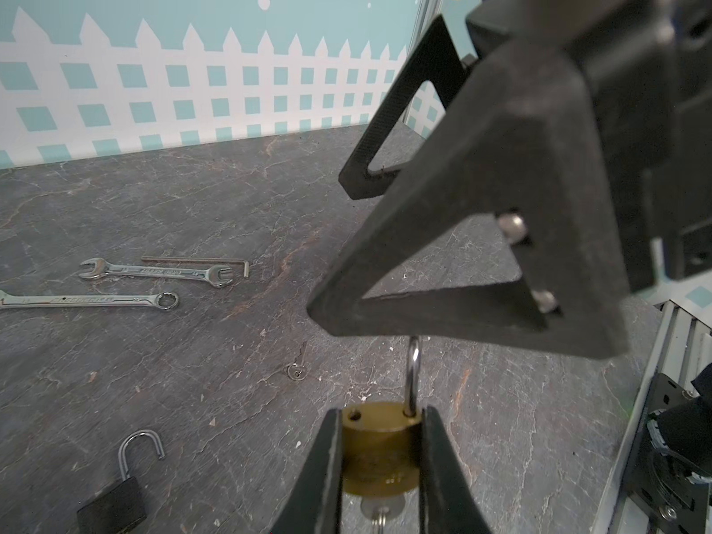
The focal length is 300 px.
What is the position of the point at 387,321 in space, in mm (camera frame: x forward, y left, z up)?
(87, -10, -15)

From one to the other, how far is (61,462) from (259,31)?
59.4 cm

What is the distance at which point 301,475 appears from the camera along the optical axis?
0.227ft

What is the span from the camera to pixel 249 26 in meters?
0.511

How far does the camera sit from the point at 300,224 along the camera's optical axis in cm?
45.7

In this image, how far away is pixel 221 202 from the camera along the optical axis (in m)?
0.456

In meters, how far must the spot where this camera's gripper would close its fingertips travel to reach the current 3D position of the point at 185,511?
0.226

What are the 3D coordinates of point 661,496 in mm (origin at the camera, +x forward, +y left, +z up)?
(282, -307, -215)

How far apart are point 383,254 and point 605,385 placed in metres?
0.464

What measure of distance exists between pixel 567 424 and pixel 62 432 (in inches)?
18.74

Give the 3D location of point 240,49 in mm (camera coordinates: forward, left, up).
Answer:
(523, 198, 355)

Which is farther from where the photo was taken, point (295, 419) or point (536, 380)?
point (536, 380)

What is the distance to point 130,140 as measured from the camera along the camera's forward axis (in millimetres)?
515

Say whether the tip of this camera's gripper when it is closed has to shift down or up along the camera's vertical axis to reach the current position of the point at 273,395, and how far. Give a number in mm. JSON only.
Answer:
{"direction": "down", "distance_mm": 67}

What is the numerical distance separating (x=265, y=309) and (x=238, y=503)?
0.168 metres

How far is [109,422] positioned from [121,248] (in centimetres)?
19.2

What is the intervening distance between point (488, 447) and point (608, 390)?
0.204 m

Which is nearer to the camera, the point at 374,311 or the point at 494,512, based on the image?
the point at 374,311

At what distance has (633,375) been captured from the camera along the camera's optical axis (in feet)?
1.269

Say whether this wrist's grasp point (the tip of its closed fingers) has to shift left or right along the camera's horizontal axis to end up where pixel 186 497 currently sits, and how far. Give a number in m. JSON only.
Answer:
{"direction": "left", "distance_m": 0.133}

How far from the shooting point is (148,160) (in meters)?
0.482

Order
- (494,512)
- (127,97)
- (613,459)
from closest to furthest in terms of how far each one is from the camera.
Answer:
(494,512) → (613,459) → (127,97)

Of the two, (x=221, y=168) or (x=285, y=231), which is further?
(x=221, y=168)

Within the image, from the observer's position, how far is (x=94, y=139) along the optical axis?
19.13 inches

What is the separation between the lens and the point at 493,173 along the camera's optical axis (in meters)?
0.045

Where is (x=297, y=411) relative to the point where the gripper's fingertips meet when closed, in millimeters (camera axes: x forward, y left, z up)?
(195, 60, -79)

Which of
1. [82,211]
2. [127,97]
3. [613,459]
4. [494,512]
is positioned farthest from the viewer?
[127,97]
